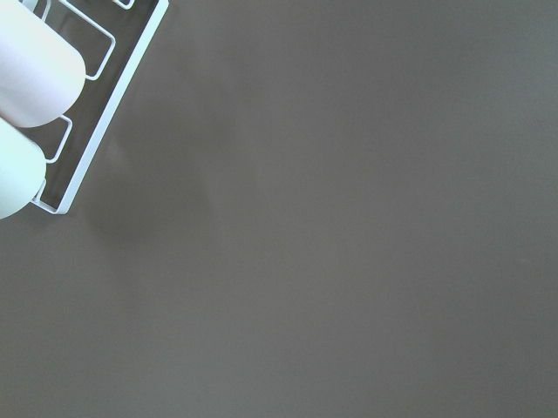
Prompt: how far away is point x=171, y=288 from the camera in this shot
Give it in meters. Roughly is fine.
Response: 0.38 m

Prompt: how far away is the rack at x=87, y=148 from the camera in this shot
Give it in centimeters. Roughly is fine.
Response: 39 cm

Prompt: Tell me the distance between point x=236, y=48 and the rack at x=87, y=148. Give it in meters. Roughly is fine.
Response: 0.17 m

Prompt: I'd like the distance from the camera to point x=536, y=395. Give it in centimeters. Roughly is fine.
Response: 33 cm

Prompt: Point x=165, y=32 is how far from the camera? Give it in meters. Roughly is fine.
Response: 0.39 m

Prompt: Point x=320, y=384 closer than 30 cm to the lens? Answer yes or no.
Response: no

